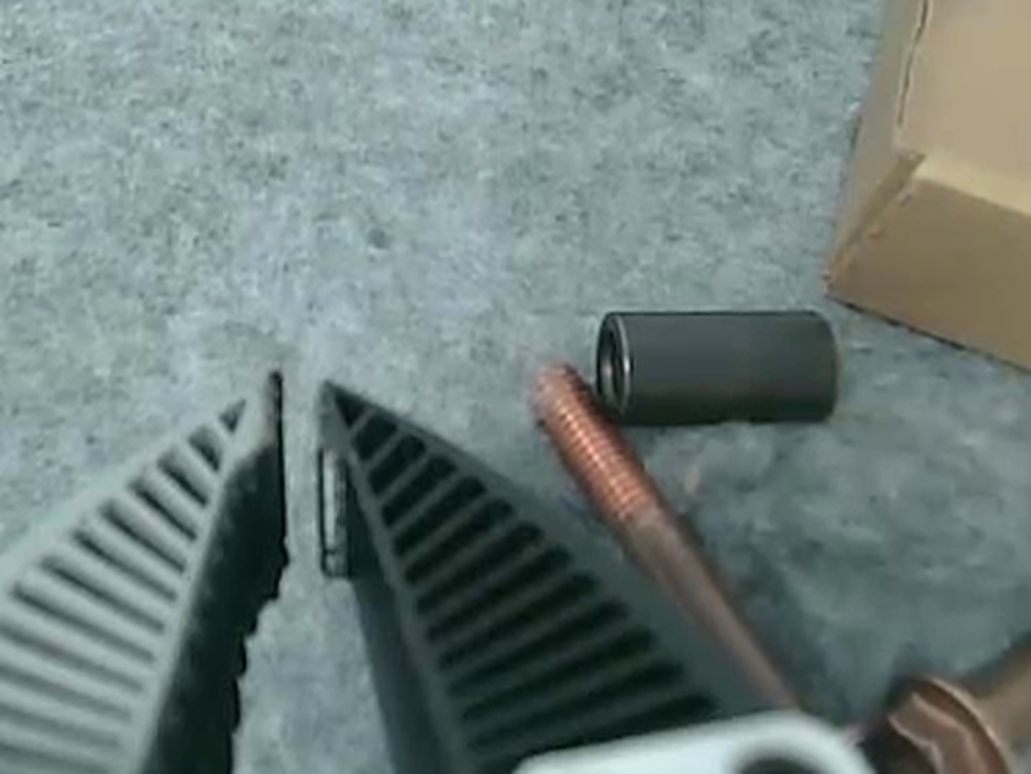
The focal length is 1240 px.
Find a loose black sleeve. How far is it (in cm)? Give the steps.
Pixel: (720, 363)
Edge pixels: (595, 371), (838, 365)
Apparent size = sqrt((838 - 595)^2 + (371 - 365)^2) = 243 px
Physical size: about 3.6 cm
Distance from the camera = focal length * physical size / apparent size = 1240 * 3.6 / 243 = 18.4 cm
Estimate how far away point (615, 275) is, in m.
0.21
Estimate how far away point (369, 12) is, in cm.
24.0
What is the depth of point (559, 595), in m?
0.10
